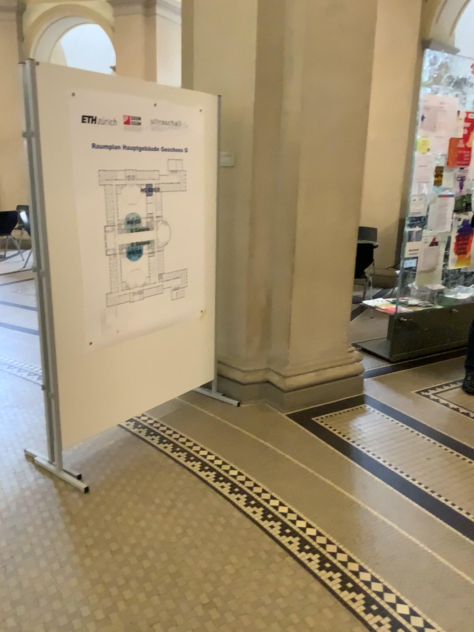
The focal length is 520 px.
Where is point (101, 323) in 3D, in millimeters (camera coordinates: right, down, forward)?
(-703, 48, 2697)

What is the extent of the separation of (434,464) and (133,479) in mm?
1608

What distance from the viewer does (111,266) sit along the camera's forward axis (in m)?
2.68

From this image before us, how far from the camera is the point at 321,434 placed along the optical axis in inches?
124

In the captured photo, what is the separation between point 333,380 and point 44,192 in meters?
2.22

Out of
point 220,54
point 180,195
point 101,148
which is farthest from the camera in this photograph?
point 220,54

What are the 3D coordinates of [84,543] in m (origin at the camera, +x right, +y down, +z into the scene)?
(-0.64, 0.96, 2.19)

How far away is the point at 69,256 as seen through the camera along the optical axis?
8.09 feet

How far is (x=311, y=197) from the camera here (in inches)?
129

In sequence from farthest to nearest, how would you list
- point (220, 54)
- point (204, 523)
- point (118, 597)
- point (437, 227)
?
point (437, 227)
point (220, 54)
point (204, 523)
point (118, 597)

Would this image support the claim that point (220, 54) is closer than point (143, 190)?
No

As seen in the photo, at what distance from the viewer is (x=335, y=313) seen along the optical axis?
3.58 m

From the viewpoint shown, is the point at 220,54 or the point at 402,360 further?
the point at 402,360

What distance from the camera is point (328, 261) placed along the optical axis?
343cm

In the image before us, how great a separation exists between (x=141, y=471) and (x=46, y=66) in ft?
6.39

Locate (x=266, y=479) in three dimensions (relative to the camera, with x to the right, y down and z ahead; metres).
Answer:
(0.15, 0.84, 2.68)

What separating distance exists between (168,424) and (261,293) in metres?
1.03

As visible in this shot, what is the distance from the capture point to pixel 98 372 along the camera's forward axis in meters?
2.76

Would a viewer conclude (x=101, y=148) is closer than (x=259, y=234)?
Yes

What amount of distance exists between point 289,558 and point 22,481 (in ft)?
4.51

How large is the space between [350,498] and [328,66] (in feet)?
7.89

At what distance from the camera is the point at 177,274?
3092mm

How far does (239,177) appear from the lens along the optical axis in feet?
10.7
